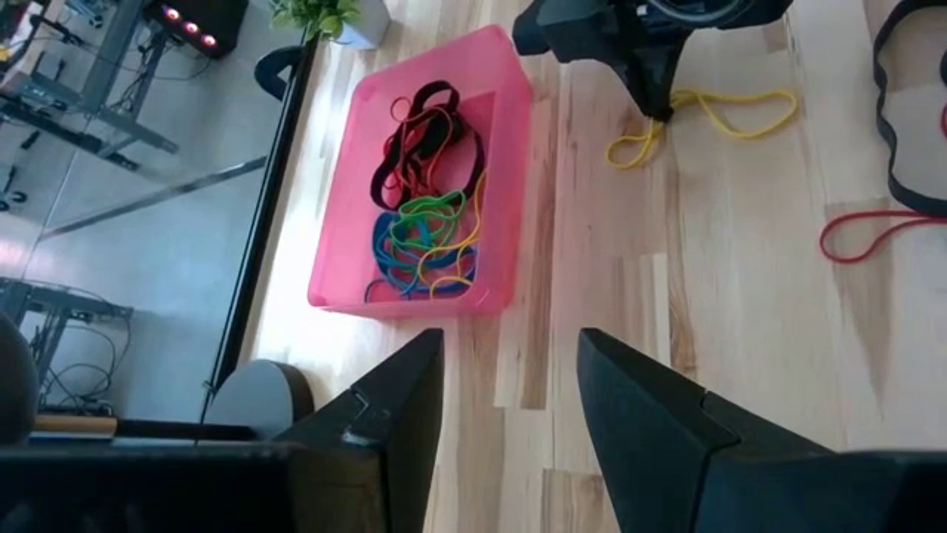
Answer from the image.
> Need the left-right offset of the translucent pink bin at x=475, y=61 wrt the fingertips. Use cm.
1.3 cm to the left
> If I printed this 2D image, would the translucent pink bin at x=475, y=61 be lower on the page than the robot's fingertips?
no
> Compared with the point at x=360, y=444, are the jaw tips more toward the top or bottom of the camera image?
top
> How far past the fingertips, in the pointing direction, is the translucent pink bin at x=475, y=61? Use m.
0.405 m
